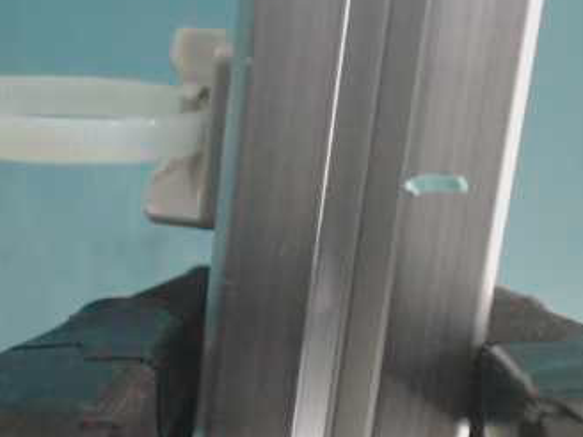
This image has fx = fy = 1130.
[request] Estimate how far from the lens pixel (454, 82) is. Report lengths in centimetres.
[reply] 11.0 cm
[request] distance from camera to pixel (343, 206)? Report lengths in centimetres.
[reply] 11.3 cm
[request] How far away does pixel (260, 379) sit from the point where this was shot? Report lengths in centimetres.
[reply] 11.5 cm
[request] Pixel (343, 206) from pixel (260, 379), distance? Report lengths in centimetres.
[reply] 2.0 cm
